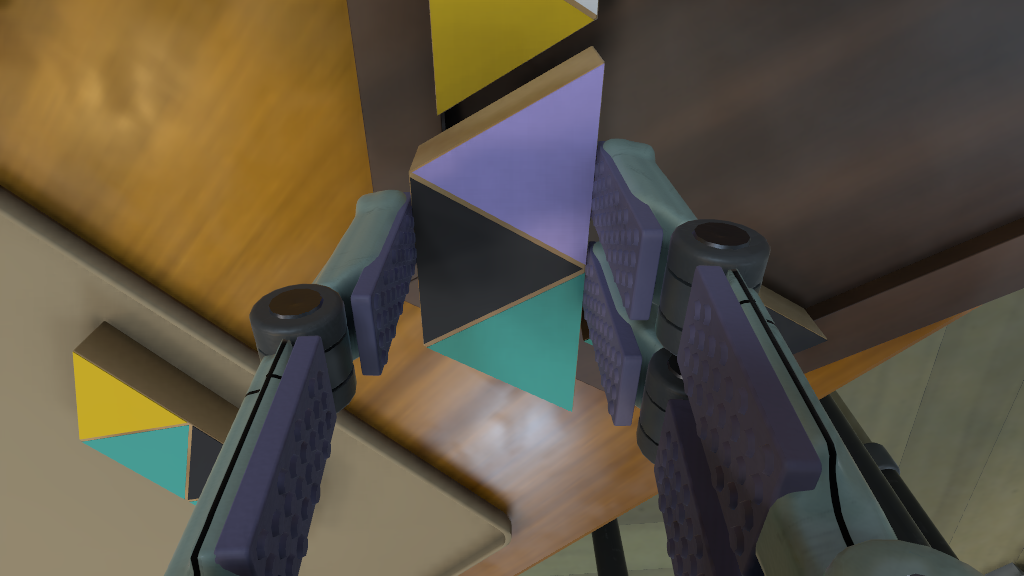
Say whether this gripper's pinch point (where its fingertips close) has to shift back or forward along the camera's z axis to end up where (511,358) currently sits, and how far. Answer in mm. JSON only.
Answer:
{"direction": "forward", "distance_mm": 30}

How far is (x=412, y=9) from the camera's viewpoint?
0.156 m

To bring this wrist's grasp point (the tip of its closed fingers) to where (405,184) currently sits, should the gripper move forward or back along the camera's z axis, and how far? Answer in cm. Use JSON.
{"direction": "forward", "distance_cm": 5.2}

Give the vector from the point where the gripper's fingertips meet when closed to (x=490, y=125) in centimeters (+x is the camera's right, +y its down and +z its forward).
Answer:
(-0.2, -2.9, -0.3)

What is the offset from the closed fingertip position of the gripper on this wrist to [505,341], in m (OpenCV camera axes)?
(0.000, 0.021, 0.027)

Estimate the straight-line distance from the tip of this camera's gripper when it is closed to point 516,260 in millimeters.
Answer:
14

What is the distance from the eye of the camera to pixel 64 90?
0.187m

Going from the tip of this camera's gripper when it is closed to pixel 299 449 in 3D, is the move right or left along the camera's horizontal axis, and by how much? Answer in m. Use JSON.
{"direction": "left", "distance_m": 0.026}

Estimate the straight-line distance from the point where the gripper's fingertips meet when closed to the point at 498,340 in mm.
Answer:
34

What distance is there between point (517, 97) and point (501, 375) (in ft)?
0.246

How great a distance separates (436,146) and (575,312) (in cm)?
5.5

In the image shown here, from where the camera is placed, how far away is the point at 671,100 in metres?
0.177

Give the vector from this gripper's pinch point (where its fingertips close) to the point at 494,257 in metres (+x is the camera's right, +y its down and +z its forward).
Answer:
(-0.002, -0.001, 0.013)

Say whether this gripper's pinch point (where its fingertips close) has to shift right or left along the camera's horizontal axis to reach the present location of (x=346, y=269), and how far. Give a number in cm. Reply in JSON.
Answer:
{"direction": "left", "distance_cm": 2.8}

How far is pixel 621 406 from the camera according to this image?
0.114 m

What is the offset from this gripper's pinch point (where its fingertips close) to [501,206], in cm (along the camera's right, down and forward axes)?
(0.0, -1.3, 0.6)

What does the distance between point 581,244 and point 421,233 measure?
0.039 m

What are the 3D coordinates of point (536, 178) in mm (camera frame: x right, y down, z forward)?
(6, -25, 132)

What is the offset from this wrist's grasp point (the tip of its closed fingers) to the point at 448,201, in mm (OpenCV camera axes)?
(-13, -14, 5)

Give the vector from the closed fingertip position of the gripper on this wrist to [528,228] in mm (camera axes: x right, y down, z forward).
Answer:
(6, -8, 9)
